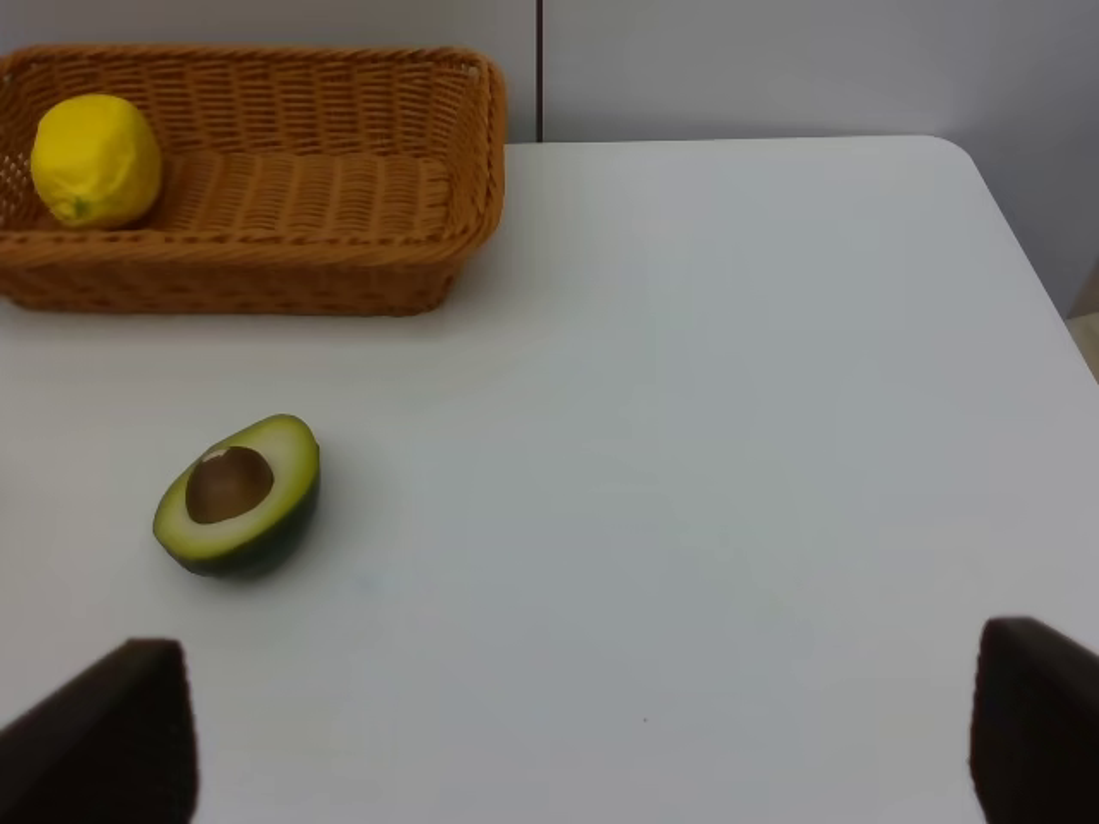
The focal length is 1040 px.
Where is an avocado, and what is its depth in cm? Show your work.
Pixel: (234, 514)
Edge pixels: (181, 564), (314, 440)
Span in pixels = √((314 − 181)² + (564 − 440)²) = 182 px
Actual span ≈ 7.7 cm
Distance from the camera = focal length × actual span / span in pixels = 1040 × 7.7 / 182 = 44.0 cm
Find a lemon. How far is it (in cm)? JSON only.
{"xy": [97, 153], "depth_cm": 57.1}
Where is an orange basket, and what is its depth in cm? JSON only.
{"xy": [333, 175], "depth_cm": 65.8}
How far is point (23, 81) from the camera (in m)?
0.61
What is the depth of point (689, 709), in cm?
41.3
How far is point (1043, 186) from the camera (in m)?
0.74
